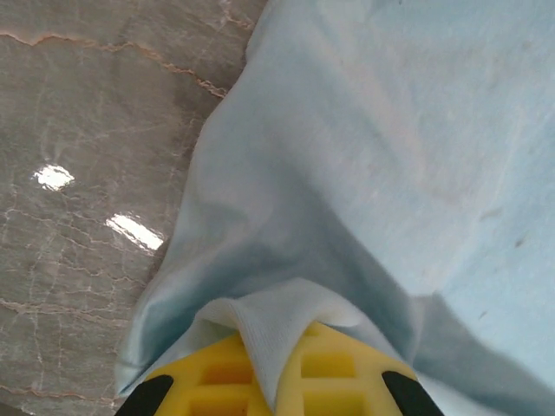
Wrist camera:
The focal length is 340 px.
[request] What's the range from the camera to pixel (40, 54)?
[reply] That's 0.121 metres.
[request] For this photo, is pixel (146, 197) or pixel (532, 384) closer to the camera?
[reply] Pixel (146, 197).
[request] What's the camera depth reading for pixel (153, 114)?
[reply] Around 0.134 metres.
[request] What is the Euclidean distance between pixel (153, 114) and pixel (94, 167)?
[reply] roughly 0.032 metres
[request] Is pixel (133, 277) less than 0.1 metres away from where the picture was taken?
[reply] nope
[request] How far into the scene is pixel (309, 231), counting from the camera?
[reply] I'd say 0.154 metres.
[request] Would you say pixel (94, 167) sits under 0.3 metres away from the camera?
[reply] yep
